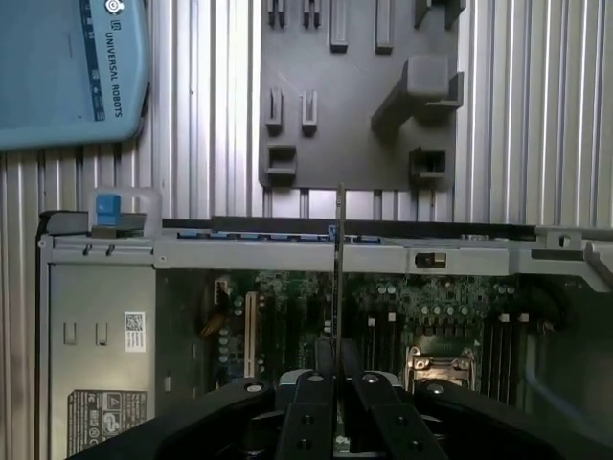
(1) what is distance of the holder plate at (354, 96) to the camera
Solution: 0.392 m.
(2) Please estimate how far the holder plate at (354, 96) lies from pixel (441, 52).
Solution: 0.103 m.
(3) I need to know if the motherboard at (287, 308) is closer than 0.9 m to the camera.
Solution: Yes.
